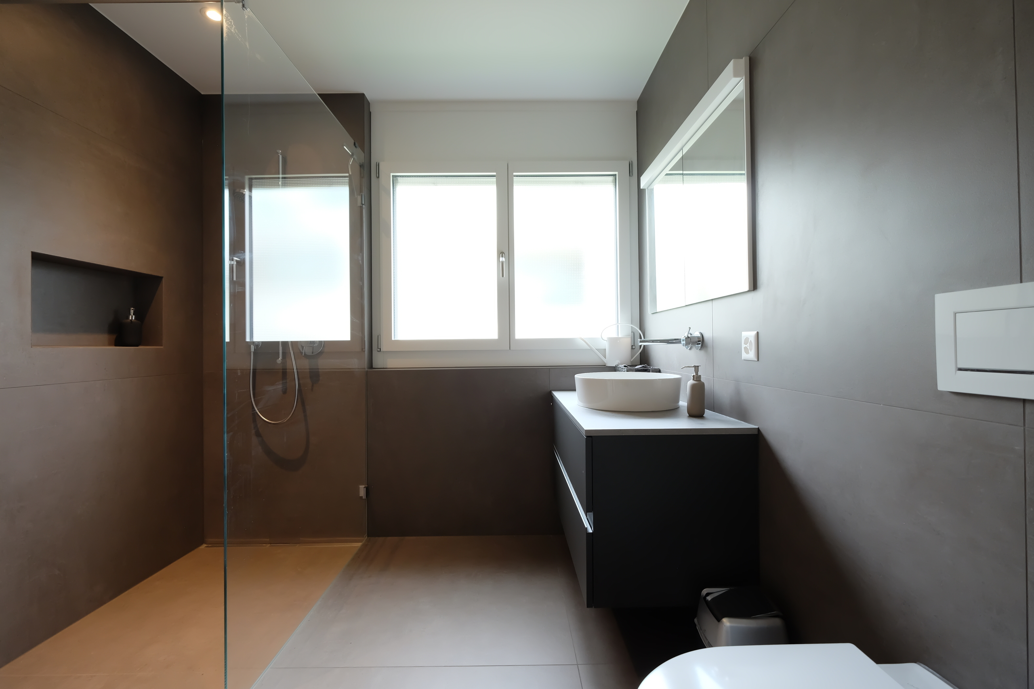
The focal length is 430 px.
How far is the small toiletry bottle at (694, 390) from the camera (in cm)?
151.7
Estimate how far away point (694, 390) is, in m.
1.485
